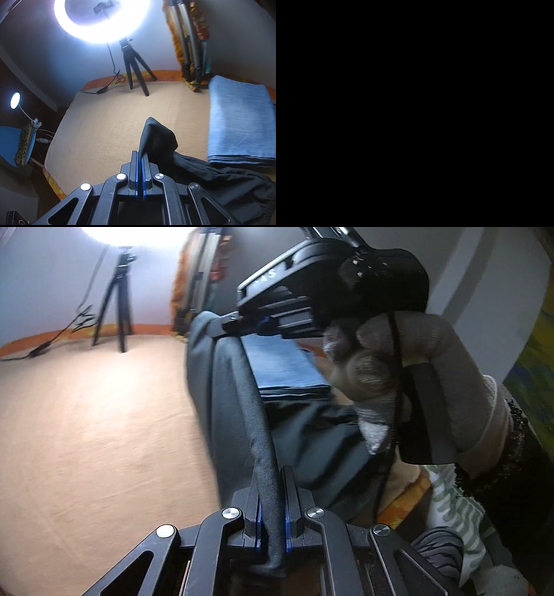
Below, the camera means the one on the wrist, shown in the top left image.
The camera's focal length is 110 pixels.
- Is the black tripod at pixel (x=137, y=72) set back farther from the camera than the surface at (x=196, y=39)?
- yes
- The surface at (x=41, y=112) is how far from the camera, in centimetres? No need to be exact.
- 141 centimetres
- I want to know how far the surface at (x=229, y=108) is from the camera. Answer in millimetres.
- 236 millimetres
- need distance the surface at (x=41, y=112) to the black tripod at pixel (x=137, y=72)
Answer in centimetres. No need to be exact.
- 192 centimetres
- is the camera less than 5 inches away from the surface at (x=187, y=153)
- no
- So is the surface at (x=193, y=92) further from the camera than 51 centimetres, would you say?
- no
